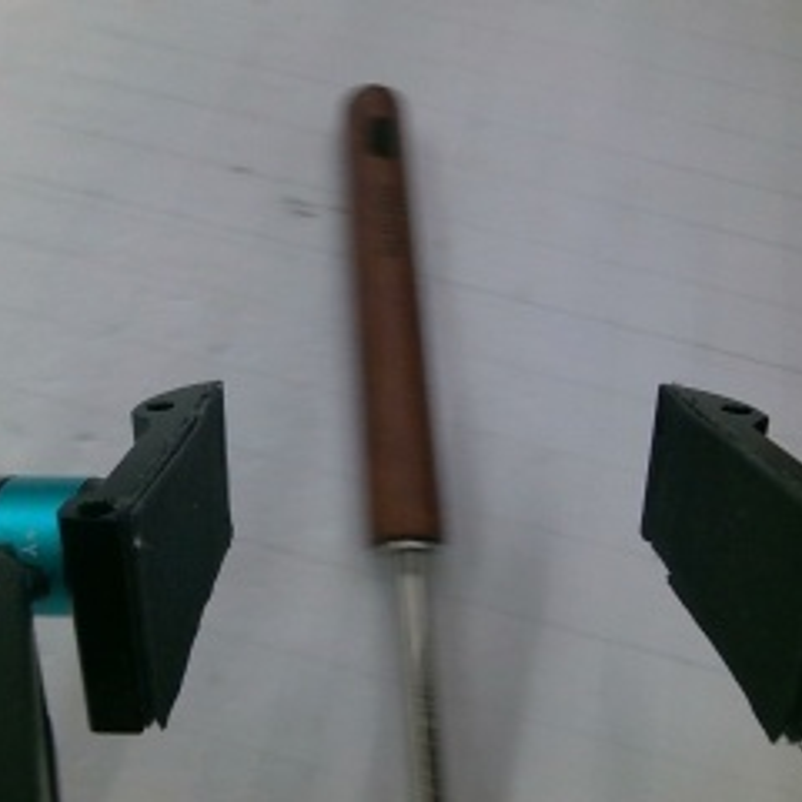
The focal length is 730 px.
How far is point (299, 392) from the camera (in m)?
0.175
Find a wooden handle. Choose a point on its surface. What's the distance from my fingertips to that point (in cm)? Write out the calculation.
Where the fingertips would meet: pixel (429, 449), depth ≈ 11.4 cm
Wooden handle: pixel (389, 325), depth ≈ 17.2 cm
Forward = object depth - fingertip depth = 17.2 - 11.4 = 5.8 cm
Right of the fingertips ≈ -0.5 cm
Down from the fingertips ≈ -2.5 cm
Distance = sqrt(forward^2 + right^2 + down^2) = sqrt(5.8^2 + (-0.5)^2 + (-2.5)^2) = 6.3 cm
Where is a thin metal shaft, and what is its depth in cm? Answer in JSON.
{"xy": [409, 556], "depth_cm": 15.7}
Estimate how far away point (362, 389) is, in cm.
17.2
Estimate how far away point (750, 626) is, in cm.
7.9
